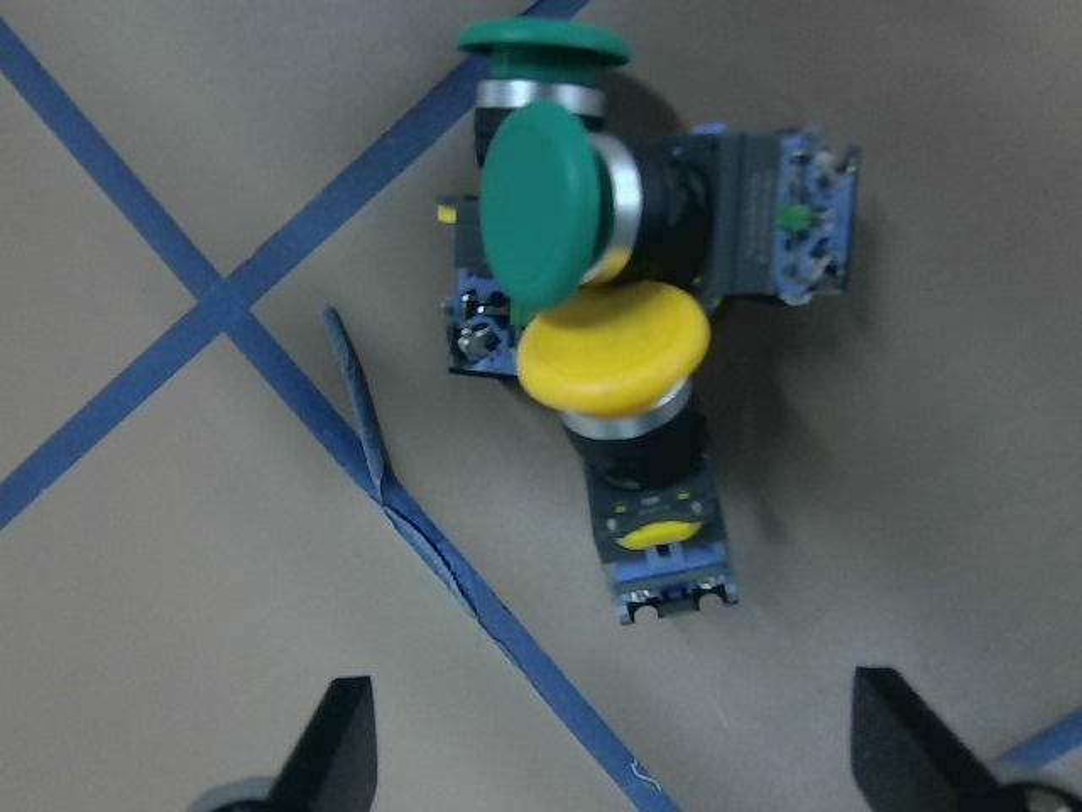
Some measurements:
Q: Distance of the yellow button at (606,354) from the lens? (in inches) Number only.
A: 6
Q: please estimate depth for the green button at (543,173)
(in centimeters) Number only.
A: 14
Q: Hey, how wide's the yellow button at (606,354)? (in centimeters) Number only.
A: 4
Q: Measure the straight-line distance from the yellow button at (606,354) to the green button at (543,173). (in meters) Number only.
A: 0.03
